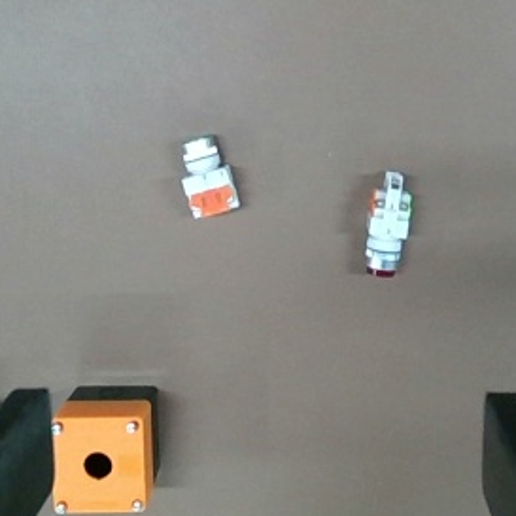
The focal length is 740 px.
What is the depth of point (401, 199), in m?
0.583
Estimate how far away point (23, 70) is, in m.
0.595
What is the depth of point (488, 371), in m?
0.628
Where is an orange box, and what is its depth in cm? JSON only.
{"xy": [104, 431], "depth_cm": 56.0}
